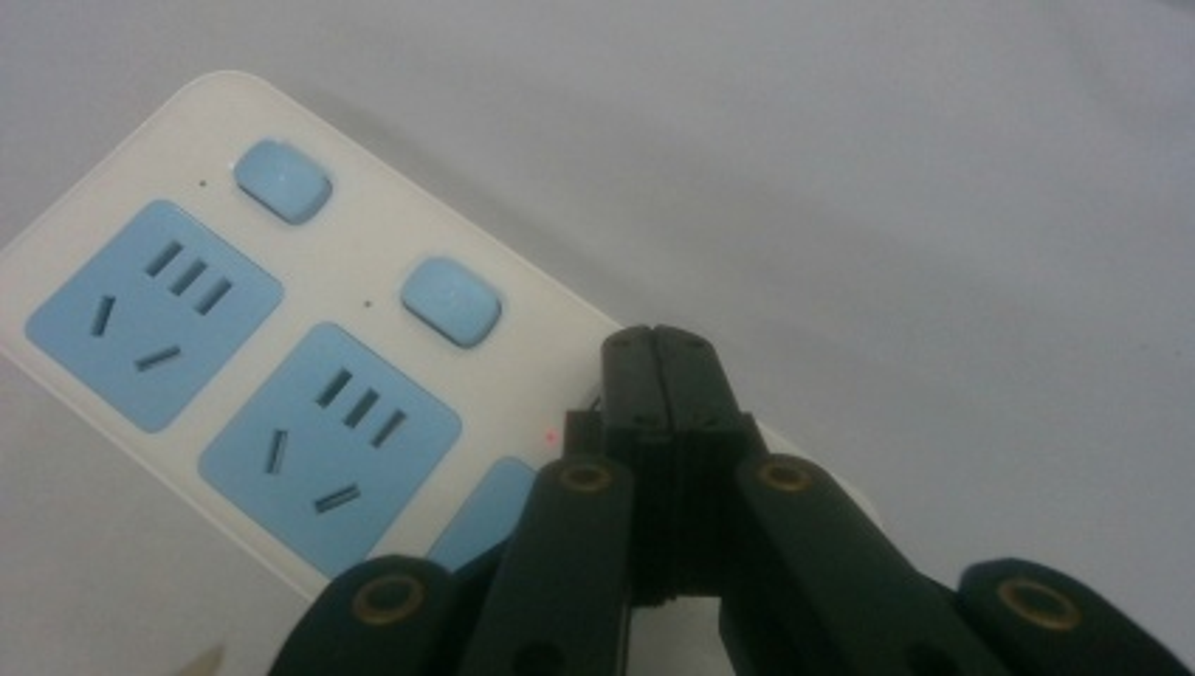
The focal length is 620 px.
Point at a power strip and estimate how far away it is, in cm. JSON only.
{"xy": [305, 342], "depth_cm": 11.0}
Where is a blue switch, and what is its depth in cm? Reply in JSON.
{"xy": [283, 181], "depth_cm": 11.7}
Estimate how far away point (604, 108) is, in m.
0.16
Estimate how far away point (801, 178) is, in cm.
15.9
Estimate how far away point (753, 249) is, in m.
0.15
